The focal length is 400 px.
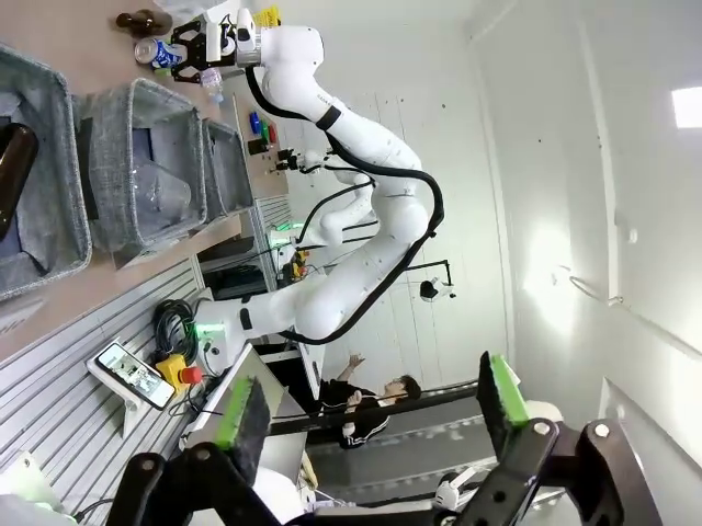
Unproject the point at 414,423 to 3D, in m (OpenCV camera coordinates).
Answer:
(0.676, 1.634, 3.975)

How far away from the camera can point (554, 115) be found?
2374mm

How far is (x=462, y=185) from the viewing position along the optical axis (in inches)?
152.30

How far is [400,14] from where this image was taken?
312.1cm

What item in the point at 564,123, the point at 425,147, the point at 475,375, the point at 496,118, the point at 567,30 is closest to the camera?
the point at 567,30

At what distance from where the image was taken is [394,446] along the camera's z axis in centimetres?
365.6

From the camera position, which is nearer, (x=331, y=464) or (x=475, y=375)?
(x=331, y=464)

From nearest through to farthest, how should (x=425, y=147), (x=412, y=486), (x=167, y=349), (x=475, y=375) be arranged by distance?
(x=167, y=349) < (x=412, y=486) < (x=425, y=147) < (x=475, y=375)

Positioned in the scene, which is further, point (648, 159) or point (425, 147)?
point (425, 147)

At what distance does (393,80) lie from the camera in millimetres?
3650

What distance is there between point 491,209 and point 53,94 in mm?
4022

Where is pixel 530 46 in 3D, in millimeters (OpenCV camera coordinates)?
(1311, -1630, 2365)

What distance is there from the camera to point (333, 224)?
88.10 inches

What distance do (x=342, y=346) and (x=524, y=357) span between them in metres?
1.994

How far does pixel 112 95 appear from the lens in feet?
1.295

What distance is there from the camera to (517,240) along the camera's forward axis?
142.81 inches

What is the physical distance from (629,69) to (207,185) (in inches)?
79.73

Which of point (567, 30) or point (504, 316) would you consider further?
point (504, 316)

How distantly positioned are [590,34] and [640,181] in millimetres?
880

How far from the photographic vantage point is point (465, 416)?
12.709ft

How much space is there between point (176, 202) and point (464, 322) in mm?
3996

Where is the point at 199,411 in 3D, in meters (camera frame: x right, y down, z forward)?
(-0.383, 0.358, 0.912)

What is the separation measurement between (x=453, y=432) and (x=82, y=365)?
3.766 m
